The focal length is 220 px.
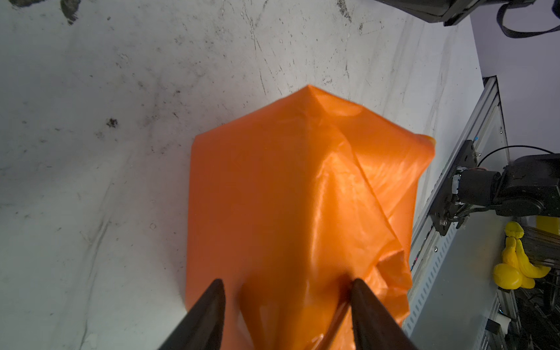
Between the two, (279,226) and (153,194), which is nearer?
(279,226)

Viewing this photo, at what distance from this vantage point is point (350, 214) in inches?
3.30

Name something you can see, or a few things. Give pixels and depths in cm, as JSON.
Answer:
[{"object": "paper", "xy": [285, 194], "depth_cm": 8.2}]

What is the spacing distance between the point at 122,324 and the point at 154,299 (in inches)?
0.89

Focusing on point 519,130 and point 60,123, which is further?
point 519,130

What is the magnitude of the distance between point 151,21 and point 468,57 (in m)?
0.576

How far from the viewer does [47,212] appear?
14.1cm

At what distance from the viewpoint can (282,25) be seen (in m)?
0.213

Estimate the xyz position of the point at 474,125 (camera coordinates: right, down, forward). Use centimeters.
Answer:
(43.9, -10.5, 47.8)

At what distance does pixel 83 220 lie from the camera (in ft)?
0.493

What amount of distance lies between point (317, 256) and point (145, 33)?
181 millimetres

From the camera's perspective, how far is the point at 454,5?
20.0 cm

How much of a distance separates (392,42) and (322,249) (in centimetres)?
33.7

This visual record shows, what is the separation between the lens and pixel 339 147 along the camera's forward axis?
79mm

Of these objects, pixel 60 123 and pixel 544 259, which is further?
pixel 544 259

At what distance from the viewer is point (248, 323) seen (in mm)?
91

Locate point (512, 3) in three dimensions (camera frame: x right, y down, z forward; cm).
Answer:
(23.1, -15.9, 20.6)

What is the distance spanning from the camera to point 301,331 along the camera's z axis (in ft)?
0.253
